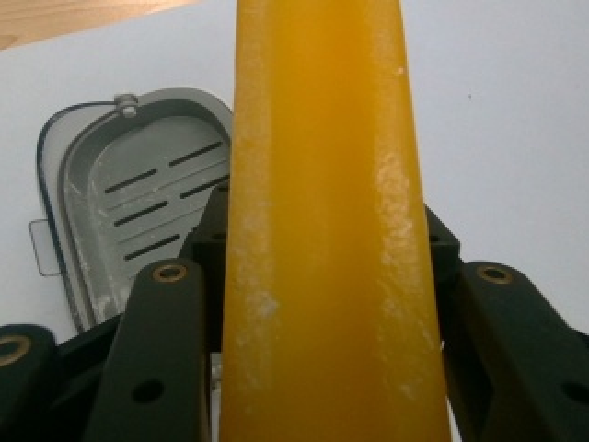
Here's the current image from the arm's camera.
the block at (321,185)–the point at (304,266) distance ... 1.5cm
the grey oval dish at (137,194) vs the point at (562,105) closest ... the grey oval dish at (137,194)
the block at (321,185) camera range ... 7.4cm
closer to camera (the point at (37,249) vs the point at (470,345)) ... the point at (470,345)
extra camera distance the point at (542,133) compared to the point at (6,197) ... 8.5cm
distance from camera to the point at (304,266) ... 7.0cm
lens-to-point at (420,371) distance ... 6.7cm
